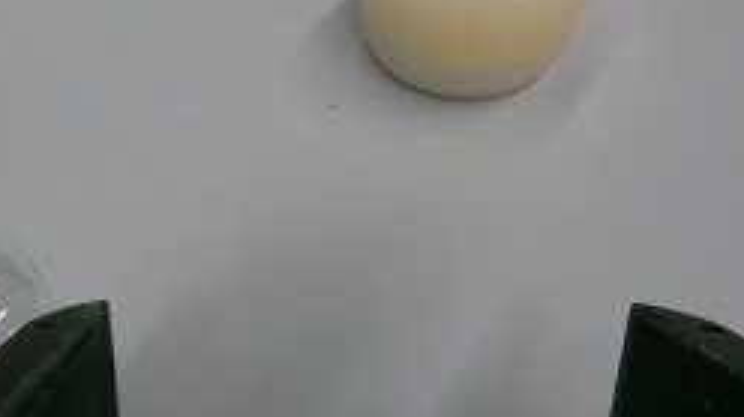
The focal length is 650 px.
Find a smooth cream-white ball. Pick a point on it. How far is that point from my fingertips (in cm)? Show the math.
Where the fingertips would meet: pixel (368, 334), depth: about 11.2 cm
Smooth cream-white ball: pixel (475, 1), depth: about 16.8 cm
Forward = object depth - fingertip depth = 16.8 - 11.2 = 5.6 cm
Right of the fingertips: about 3.3 cm
Down from the fingertips: about -8.3 cm
Straight-line distance = sqrt(forward^2 + right^2 + down^2) = sqrt(5.6^2 + 3.3^2 + (-8.3)^2) = 10.5 cm
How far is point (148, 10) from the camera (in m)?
0.23
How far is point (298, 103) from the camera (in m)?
0.20
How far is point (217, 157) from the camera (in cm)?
19.1
